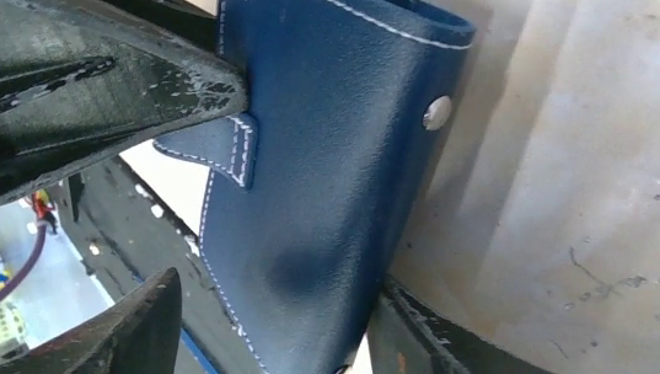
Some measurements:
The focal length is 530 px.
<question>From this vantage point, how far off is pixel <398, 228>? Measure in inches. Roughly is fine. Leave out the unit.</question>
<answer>5</answer>
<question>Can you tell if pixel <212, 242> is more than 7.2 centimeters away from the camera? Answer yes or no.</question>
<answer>yes</answer>
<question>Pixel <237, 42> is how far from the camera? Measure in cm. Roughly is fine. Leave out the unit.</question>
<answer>14</answer>
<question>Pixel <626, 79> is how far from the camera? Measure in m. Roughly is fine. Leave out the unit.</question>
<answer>0.09</answer>
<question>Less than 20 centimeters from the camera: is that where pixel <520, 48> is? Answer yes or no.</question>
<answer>yes</answer>
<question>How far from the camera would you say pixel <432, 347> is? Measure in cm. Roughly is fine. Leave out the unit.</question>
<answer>9</answer>
